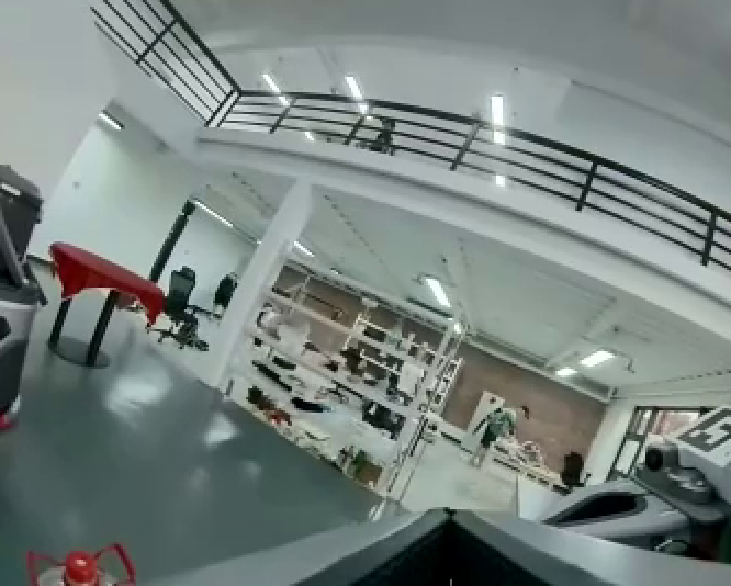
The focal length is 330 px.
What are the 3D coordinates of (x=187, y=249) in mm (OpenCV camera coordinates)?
(-4462, -1168, 8369)

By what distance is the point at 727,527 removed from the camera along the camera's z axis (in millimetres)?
91

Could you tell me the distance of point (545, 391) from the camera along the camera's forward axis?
6.15 meters

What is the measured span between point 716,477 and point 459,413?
285.17 inches

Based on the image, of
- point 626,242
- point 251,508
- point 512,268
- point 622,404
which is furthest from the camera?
point 622,404

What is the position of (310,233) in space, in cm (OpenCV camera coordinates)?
(-101.5, -109.0, 631.6)

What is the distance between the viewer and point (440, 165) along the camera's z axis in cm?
338.7

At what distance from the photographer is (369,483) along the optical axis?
2.63 meters

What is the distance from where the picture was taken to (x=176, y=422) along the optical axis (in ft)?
7.64

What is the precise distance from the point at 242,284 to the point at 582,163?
142.57 inches

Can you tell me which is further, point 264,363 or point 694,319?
point 264,363

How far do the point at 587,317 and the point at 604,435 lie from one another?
4140 millimetres

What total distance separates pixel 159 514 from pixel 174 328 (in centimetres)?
496.5

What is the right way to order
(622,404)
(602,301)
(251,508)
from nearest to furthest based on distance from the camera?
(251,508) < (602,301) < (622,404)

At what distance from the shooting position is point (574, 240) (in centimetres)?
238.6

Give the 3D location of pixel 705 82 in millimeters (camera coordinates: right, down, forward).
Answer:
(3676, -2765, 2364)

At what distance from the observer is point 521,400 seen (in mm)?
6286

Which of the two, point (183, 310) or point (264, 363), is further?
point (183, 310)

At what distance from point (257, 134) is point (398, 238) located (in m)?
2.23

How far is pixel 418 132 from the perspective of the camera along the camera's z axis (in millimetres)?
3668

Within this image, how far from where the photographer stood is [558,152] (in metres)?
2.92

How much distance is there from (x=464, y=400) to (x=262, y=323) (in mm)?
4897

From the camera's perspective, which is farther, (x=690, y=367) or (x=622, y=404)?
(x=622, y=404)
